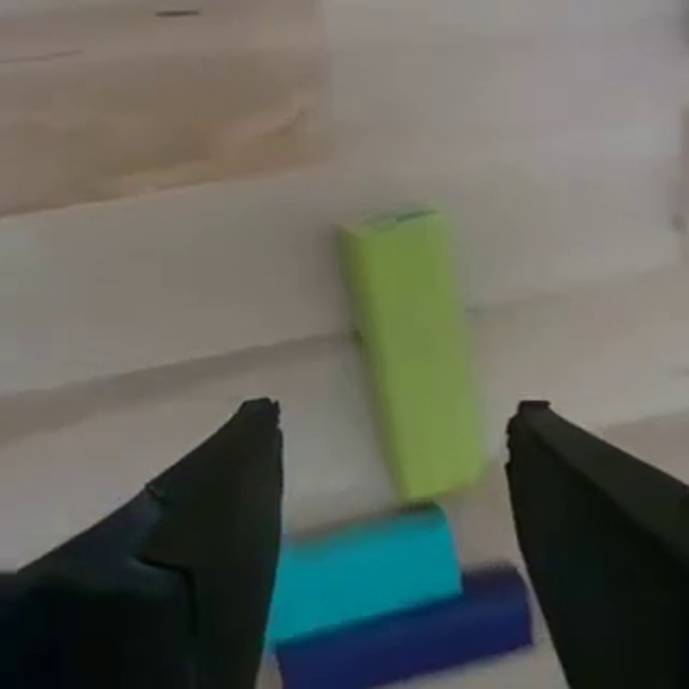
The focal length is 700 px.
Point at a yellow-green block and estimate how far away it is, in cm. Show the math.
Position in the image: (397, 246)
Opposite edges: (368, 365), (467, 344)
Size in pixels = √((467 - 368)² + (365 - 344)²) = 101 px
Physical size ≈ 2.6 cm
Depth = focal length × physical size / size in pixels = 700 × 2.6 / 101 = 18.0 cm
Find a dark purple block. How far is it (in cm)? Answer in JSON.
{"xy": [429, 638], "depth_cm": 20.5}
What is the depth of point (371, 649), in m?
0.202
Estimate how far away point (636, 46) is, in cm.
17.8
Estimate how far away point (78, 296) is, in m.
0.172
